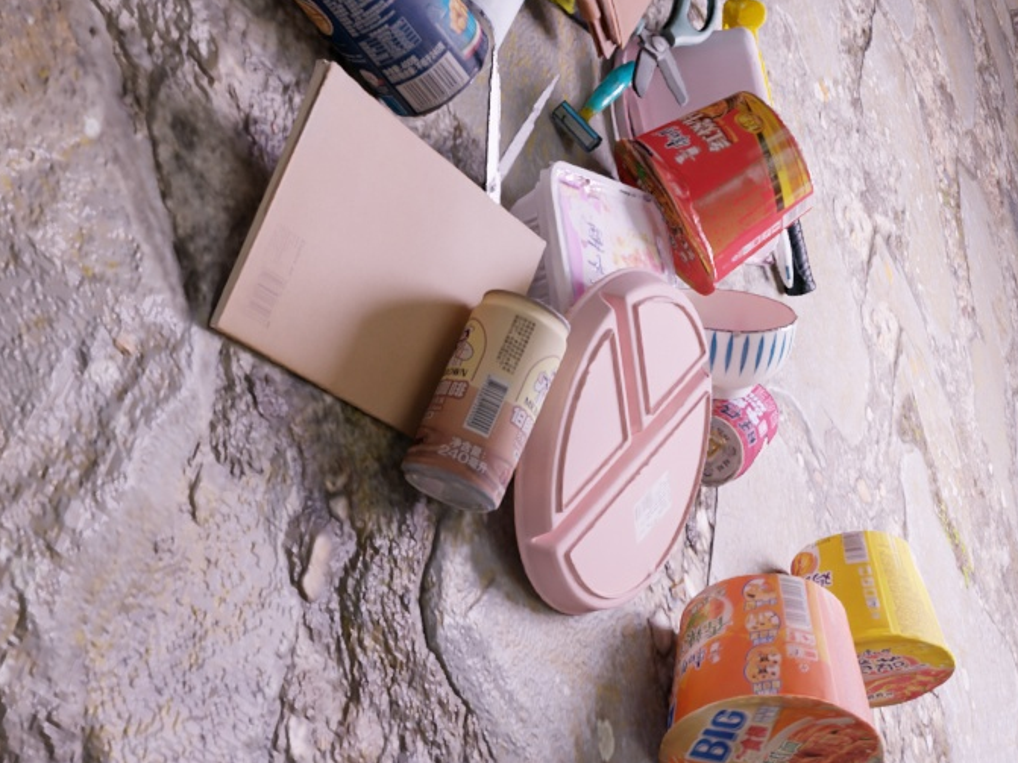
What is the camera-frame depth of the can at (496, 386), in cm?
78.2
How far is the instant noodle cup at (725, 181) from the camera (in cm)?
107.1
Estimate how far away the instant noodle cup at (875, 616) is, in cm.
118.8
